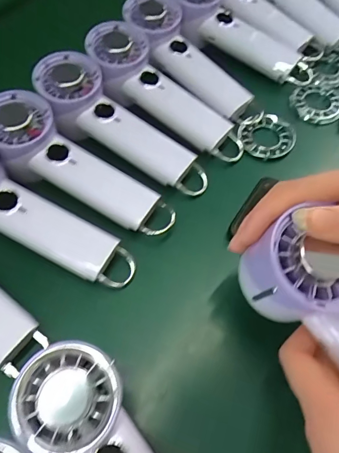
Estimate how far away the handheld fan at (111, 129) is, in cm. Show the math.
Opposite edges: (40, 59), (192, 196)
Actual span: about 19.8 cm
Apparent span = sqrt((192 - 40)^2 + (196 - 59)^2) = 205 px
Focal length: about 360 px
Depth = focal length * actual span / apparent span = 360 * 19.8 / 205 = 34.8 cm
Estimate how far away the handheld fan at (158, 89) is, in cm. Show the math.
Opposite edges: (92, 27), (227, 162)
Actual span: about 19.7 cm
Apparent span = sqrt((227 - 92)^2 + (162 - 27)^2) = 191 px
Depth = focal length * actual span / apparent span = 360 * 19.7 / 191 = 37.1 cm
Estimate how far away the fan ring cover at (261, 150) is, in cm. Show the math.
Opposite edges: (237, 136), (296, 136)
Actual span: about 6.2 cm
Apparent span = 296 - 237 = 59 px
Depth = focal length * actual span / apparent span = 360 * 6.2 / 59 = 37.8 cm
